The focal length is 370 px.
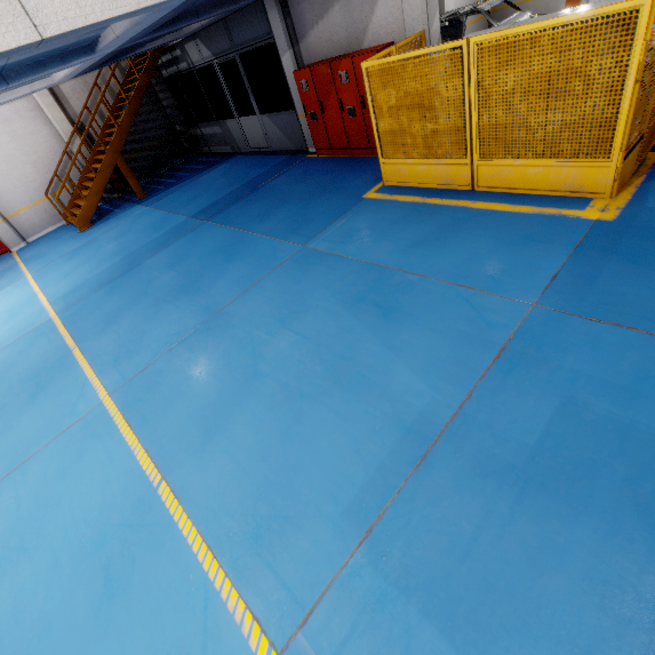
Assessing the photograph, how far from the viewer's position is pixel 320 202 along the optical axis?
8041mm

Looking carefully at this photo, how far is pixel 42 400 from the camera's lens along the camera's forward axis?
5.52 meters

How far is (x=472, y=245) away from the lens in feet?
17.5

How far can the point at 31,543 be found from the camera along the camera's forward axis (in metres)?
3.74

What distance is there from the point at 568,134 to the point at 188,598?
6.97 metres

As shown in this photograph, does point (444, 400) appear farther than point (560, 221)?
No

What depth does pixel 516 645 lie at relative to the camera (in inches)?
90.9

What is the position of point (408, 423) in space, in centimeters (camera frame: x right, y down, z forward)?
(77, 91, 356)

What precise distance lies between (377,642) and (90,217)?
14.2 metres

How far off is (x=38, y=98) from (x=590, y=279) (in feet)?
54.8

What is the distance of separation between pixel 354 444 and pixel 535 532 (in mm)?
1522

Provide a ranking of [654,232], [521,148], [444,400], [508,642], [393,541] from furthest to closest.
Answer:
1. [521,148]
2. [654,232]
3. [444,400]
4. [393,541]
5. [508,642]

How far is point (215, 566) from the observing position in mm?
3094

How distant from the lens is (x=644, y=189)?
16.9ft

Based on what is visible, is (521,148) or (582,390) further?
(521,148)

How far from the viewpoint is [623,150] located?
4.80 metres

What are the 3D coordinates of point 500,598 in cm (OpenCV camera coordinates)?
(112, 175, 248)

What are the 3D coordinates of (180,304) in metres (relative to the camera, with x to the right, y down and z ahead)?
(-2.67, -0.42, 6.50)

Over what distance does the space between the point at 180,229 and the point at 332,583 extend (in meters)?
8.94

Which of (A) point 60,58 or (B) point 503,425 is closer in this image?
(B) point 503,425

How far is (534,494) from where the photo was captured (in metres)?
2.86

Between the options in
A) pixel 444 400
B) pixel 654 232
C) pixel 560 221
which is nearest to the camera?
pixel 444 400

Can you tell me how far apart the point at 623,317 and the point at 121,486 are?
217 inches
